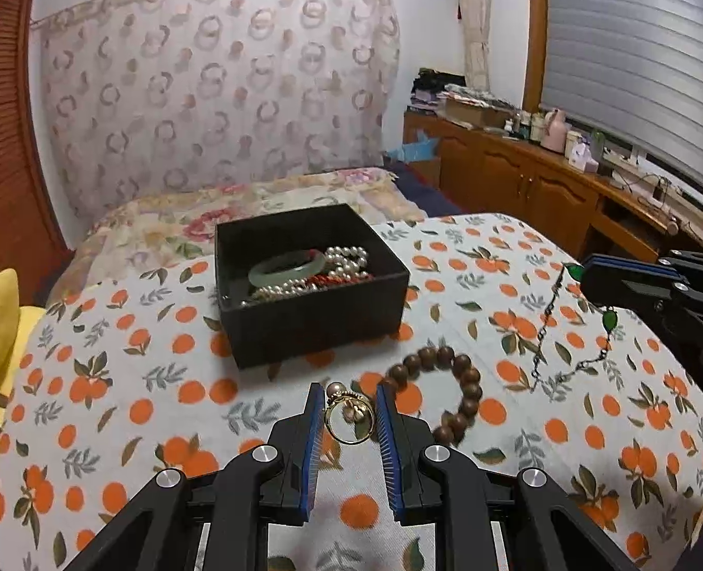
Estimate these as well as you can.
Is the point at column 387, row 204 nearer than 200 centimetres to the camera or not? (yes/no)
Yes
In this image, is the point at column 303, row 189 over 70 centimetres away from the camera? (yes/no)
Yes
Is the point at column 456, row 117 less than 400 centimetres out from the lens? (yes/no)
Yes
How far is it from the point at column 303, row 189 over to the point at column 302, row 260? Write numbers in words.
One hundred three centimetres
the point at column 302, row 260 vs the point at column 333, row 49, which is further away
The point at column 333, row 49
What is the true 3D distance from the point at column 387, row 204 to the point at column 443, row 513? Write numbers in words.
One hundred fifteen centimetres
